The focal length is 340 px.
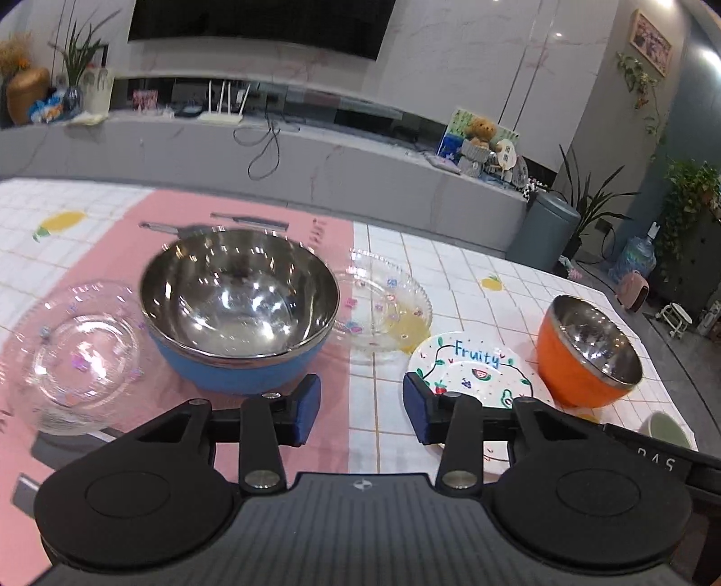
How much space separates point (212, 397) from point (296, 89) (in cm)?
152.1

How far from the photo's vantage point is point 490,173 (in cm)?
146.5

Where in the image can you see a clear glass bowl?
(77, 356)

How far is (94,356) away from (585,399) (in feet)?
1.317

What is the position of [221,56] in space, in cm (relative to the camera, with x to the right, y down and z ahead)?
(-63.1, -111.7, 114.9)

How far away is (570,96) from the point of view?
1.296 m

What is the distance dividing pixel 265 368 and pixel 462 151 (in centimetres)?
155.7

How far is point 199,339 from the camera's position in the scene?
0.629 feet

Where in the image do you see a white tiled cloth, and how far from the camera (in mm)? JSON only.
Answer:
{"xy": [473, 280], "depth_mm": 421}

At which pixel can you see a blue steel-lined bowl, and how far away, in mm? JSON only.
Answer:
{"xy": [239, 311], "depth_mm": 218}

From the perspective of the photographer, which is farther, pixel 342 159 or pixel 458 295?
pixel 342 159

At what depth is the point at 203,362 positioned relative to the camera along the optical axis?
153 millimetres

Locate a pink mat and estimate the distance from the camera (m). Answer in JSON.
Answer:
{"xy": [189, 212], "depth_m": 0.368}

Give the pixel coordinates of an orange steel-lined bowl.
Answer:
(586, 352)

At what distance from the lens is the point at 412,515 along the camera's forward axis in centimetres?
5.1

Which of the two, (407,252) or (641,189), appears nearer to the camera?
(407,252)

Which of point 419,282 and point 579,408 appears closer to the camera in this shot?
point 579,408

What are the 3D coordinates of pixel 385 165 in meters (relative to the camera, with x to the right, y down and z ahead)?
(0.103, -0.559, 1.316)

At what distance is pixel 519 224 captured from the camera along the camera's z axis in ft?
4.932

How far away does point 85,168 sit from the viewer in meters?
1.132

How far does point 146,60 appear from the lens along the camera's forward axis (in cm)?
108.2

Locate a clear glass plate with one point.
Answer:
(383, 307)

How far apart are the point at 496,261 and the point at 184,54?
1626mm
